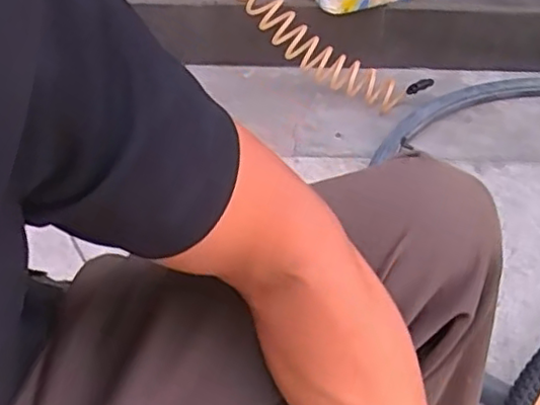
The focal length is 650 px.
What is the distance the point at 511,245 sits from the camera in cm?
102.2

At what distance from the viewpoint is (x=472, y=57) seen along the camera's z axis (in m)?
1.299

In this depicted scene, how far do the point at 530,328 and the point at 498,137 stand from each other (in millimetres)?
378

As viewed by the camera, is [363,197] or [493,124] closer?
[363,197]

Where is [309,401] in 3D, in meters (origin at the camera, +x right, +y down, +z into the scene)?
(0.024, 0.116, 0.399)

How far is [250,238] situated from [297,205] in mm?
38

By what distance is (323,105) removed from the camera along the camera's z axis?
4.199ft

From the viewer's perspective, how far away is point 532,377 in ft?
2.556

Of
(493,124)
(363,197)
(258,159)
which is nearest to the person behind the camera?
(258,159)

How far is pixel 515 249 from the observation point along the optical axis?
1.017 metres

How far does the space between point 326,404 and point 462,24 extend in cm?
105.2

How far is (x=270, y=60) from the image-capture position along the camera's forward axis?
1.311m

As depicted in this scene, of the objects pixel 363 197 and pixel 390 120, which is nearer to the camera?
pixel 363 197

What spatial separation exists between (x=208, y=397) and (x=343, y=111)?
90.6 cm

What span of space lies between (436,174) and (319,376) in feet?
0.539

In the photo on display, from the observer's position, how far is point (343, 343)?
0.371 m

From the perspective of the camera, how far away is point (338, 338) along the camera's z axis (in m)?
0.370

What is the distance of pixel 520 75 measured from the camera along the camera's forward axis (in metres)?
1.297

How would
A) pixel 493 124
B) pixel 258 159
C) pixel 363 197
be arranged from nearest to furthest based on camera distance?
1. pixel 258 159
2. pixel 363 197
3. pixel 493 124

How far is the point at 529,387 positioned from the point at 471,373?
247 mm

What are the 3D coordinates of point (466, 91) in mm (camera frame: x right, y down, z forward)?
(387, -218, 1247)

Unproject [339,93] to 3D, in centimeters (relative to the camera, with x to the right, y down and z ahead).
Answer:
(14.0, -21.7, 127.1)
